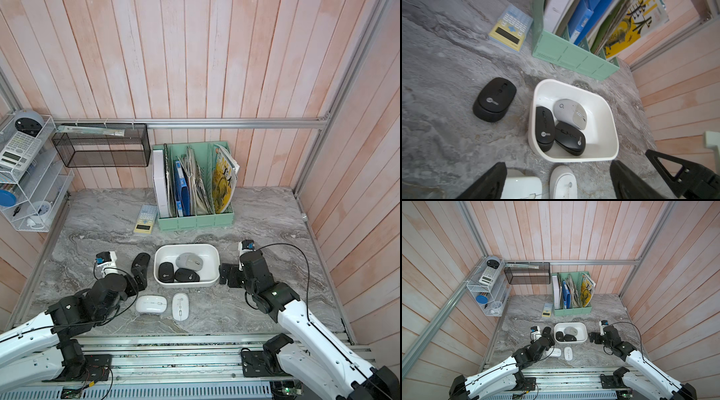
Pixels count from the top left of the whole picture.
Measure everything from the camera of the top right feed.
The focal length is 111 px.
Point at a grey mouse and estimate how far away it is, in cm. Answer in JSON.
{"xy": [571, 113], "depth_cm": 28.9}
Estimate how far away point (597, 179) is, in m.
0.30
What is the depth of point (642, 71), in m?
0.71
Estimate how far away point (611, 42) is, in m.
0.42
